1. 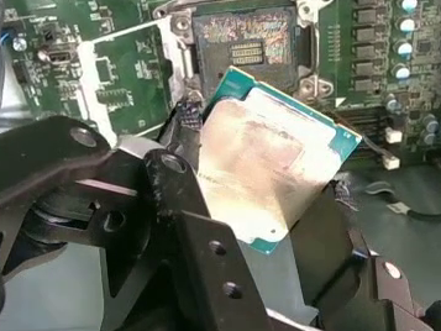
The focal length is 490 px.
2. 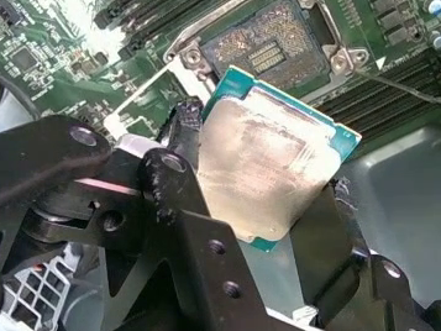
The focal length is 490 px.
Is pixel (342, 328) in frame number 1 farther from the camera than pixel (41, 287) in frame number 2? No.
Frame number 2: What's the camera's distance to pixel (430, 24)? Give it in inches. 10.9 in.
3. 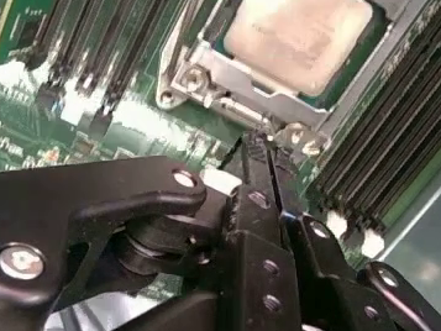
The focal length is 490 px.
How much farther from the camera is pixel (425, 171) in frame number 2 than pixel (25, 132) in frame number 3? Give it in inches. 3.5 in.
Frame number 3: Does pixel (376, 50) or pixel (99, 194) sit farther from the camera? Pixel (376, 50).
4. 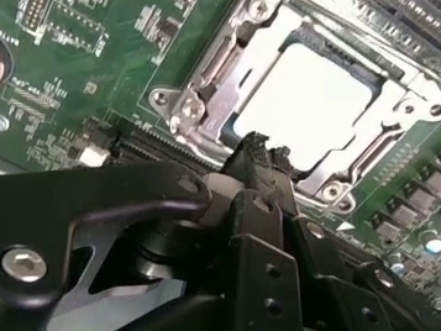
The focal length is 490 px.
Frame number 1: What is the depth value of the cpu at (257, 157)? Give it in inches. 5.6 in.
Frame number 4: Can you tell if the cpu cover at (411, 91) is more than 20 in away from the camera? No.
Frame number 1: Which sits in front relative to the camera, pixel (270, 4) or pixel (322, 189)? Pixel (322, 189).
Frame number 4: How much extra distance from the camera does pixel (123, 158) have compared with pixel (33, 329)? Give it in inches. 5.5 in.
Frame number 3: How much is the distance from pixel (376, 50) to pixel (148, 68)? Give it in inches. 3.4 in.
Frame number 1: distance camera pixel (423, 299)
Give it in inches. 9.5 in.
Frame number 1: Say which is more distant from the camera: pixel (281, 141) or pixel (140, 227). Pixel (281, 141).
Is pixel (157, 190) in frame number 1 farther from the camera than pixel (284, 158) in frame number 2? No.
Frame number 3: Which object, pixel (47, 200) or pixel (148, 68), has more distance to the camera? Pixel (148, 68).
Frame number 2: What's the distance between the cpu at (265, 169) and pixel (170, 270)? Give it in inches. 2.5 in.
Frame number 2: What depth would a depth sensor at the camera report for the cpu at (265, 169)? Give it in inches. 5.7 in.
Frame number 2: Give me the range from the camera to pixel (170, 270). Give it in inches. 3.4 in.
